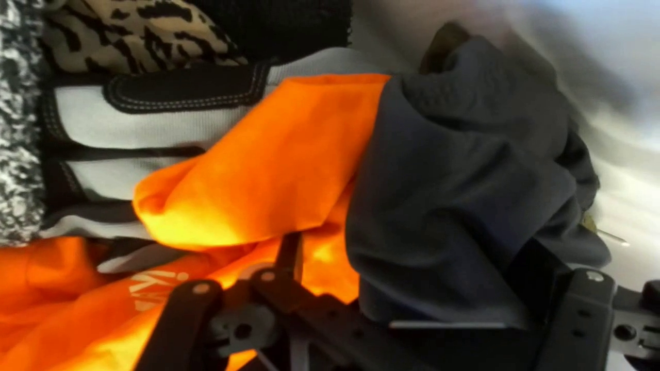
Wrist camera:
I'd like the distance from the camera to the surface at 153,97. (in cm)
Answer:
About 14.1 centimeters
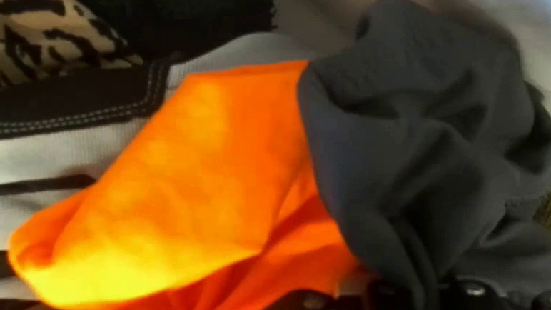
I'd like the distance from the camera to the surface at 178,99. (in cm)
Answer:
About 14.8 centimeters
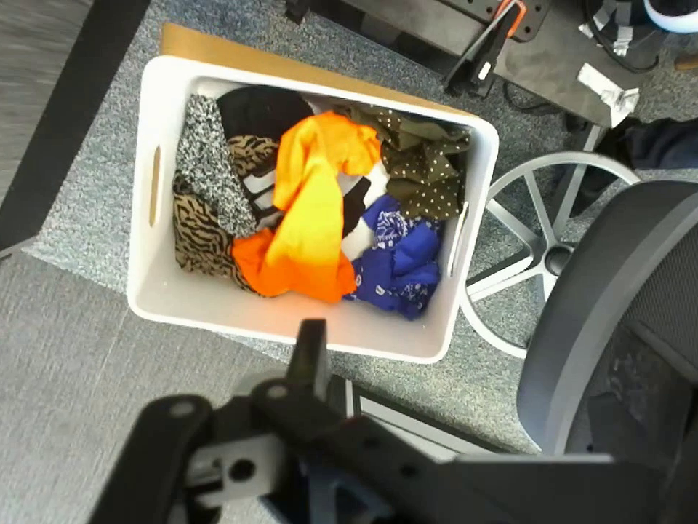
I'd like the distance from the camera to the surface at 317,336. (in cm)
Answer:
About 14.4 centimeters
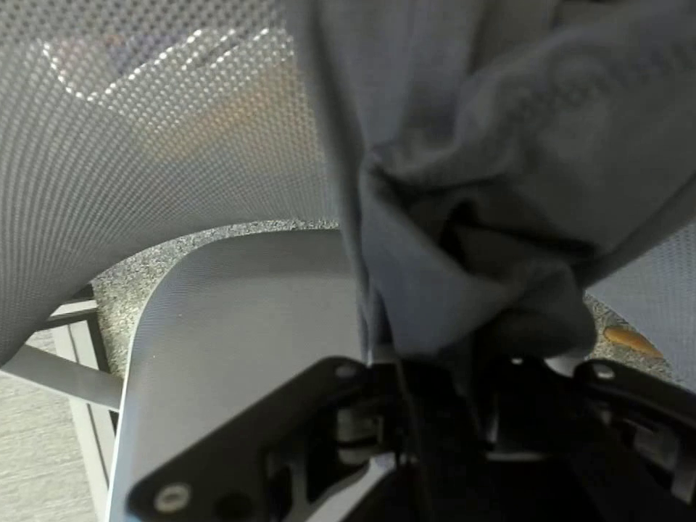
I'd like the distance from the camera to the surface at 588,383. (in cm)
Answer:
About 11.9 centimeters
